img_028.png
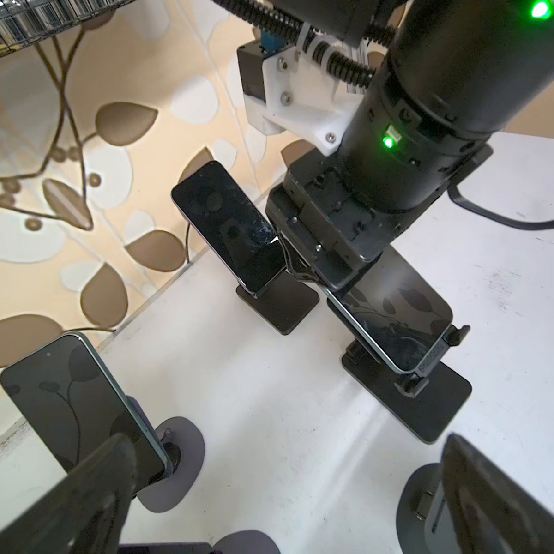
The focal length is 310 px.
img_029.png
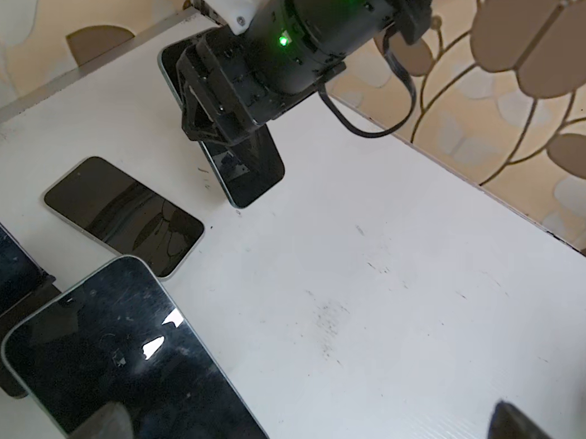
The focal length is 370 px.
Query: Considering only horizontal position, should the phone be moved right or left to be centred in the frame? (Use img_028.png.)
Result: right
